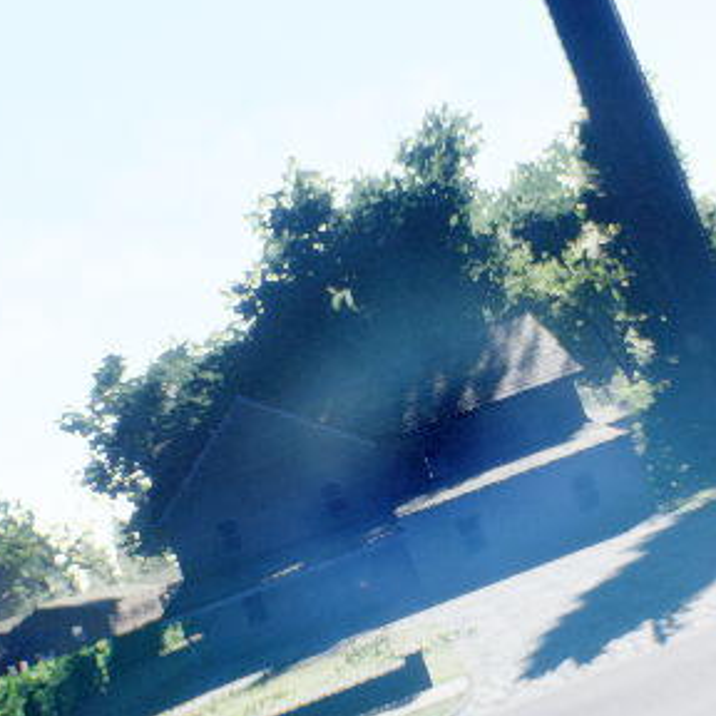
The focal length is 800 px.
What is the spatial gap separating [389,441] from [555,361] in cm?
923

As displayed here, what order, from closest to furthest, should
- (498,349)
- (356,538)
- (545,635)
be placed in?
(545,635) < (356,538) < (498,349)

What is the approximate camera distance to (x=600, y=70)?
9.11 feet

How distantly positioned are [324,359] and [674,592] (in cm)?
3738

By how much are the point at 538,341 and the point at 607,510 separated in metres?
11.6

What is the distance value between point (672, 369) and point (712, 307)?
27.1 m

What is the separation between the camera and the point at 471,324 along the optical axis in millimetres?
49603

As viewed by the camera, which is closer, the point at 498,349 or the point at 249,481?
the point at 249,481

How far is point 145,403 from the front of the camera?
8157 cm

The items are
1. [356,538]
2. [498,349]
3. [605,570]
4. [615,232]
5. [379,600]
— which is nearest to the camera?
[605,570]

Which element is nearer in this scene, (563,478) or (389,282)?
(563,478)

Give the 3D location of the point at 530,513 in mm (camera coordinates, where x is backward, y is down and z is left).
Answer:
(-31480, 6471, -7135)

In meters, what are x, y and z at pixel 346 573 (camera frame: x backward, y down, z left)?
(-36.11, 10.08, 0.41)

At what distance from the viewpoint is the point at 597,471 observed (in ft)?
104

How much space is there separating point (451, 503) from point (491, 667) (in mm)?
15341

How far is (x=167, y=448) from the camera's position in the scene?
41.9m

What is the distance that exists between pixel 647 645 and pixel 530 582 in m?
12.1

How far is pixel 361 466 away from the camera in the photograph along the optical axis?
37.1 meters

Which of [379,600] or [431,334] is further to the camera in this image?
[431,334]

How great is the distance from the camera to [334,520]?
120 feet

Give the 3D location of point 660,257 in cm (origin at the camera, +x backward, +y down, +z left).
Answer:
(-268, -33, -104)

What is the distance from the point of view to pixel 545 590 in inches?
905

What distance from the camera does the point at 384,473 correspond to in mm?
36966
